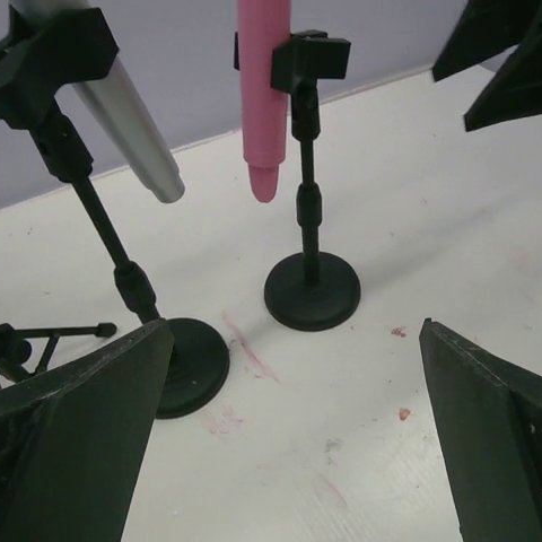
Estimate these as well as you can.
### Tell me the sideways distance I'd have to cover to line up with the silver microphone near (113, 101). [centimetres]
Left by 11.8 centimetres

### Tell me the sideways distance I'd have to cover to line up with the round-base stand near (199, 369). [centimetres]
Left by 10.5 centimetres

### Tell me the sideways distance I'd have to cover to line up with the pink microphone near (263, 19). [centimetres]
Left by 2.4 centimetres

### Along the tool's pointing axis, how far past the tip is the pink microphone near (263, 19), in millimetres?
209 millimetres

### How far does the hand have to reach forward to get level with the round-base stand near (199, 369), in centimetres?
12.5 centimetres

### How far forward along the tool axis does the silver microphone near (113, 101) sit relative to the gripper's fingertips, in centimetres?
17.7 centimetres

